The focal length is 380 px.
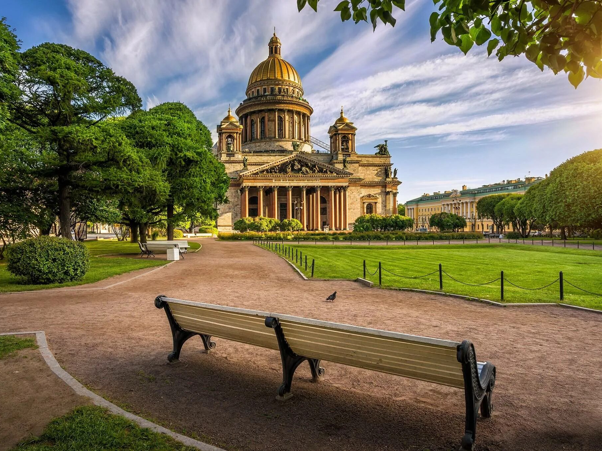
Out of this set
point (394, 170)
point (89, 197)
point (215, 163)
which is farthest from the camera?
point (394, 170)

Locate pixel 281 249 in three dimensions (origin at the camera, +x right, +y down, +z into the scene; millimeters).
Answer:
(-1620, 2012, 31104)

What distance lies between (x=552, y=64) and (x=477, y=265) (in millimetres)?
18929

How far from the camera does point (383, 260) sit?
23720mm

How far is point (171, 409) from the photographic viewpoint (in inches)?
180

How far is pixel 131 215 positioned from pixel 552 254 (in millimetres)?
32344

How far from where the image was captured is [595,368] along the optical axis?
19.5 ft

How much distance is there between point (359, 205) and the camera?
73.6 metres

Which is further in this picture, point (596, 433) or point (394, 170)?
point (394, 170)

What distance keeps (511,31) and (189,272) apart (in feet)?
52.6

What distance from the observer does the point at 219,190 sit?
35672mm

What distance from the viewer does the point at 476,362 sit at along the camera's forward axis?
12.8ft

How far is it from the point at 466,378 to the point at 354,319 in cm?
533

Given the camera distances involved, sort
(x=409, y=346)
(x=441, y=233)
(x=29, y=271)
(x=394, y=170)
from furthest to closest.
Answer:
(x=394, y=170), (x=441, y=233), (x=29, y=271), (x=409, y=346)

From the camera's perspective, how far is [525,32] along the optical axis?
4.23 metres

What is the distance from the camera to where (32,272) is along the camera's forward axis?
13.5 metres

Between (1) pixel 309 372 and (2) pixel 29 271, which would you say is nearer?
(1) pixel 309 372

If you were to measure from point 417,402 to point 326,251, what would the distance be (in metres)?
25.4

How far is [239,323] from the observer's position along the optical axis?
5.22m

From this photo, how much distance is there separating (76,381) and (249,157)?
71.0 meters

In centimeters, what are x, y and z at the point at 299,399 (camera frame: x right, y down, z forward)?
(-2, 223, 484)

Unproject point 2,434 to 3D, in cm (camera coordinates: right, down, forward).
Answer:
(-307, 215, 391)

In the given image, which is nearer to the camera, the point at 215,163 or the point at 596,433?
the point at 596,433
